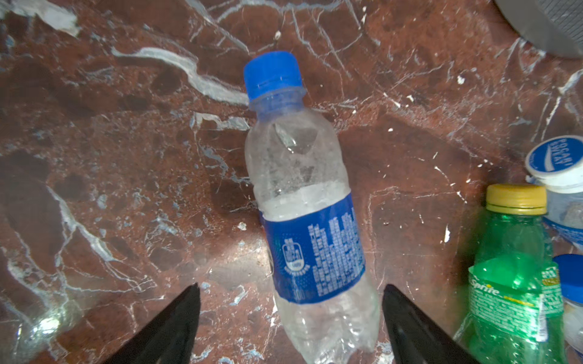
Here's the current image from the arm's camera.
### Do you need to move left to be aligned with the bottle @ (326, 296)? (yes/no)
No.

